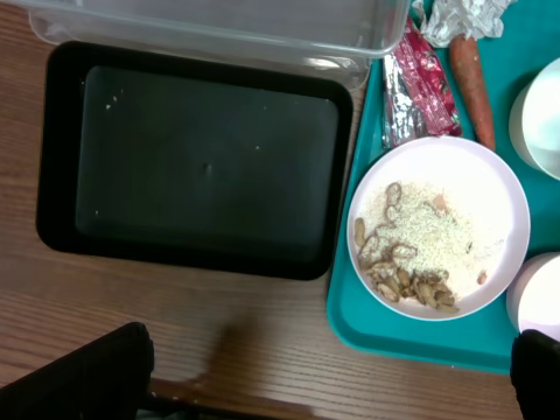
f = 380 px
Should the camera swing right or left to carry the teal tray seen at (557, 28) away from the centre of the view?
[A] left [B] right
[A]
If you push the silvery wrapper seen at (468, 18) sideways from its left side, as seen from the camera, does it move toward the gripper or away from the gripper?
[A] toward the gripper [B] away from the gripper
[B]
